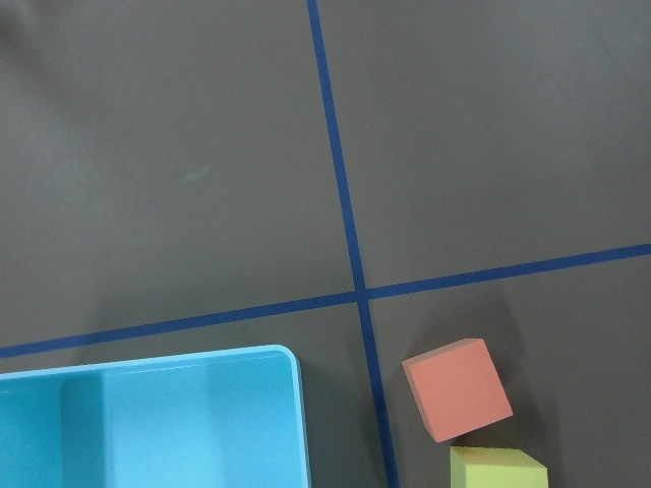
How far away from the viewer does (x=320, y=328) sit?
0.442 meters

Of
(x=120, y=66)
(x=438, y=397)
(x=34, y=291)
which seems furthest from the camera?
(x=120, y=66)

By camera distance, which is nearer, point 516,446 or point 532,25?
point 516,446

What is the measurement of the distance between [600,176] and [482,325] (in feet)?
0.607

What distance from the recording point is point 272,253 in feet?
1.496

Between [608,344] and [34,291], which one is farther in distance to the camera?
[34,291]

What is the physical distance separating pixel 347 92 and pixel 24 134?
1.109 ft

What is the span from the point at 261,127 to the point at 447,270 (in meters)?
0.232

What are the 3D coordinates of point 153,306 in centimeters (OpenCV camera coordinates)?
(-16.5, 5.8, 45.3)

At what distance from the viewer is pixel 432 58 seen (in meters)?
0.481

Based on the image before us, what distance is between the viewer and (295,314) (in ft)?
1.461

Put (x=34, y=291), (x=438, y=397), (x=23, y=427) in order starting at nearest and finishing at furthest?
1. (x=438, y=397)
2. (x=23, y=427)
3. (x=34, y=291)

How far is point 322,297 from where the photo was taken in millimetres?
447

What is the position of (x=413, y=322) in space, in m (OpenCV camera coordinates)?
(0.082, 0.071, 0.439)

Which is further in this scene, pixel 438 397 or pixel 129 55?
pixel 129 55

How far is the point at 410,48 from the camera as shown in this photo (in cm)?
48.4

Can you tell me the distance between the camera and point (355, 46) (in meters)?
0.487

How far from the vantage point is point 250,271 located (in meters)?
0.454

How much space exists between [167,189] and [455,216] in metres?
0.284

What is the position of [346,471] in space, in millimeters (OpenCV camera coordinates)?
(19, 201, 420)

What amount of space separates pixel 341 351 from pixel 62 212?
310mm

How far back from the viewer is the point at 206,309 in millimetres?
450

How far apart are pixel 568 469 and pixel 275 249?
1.072ft
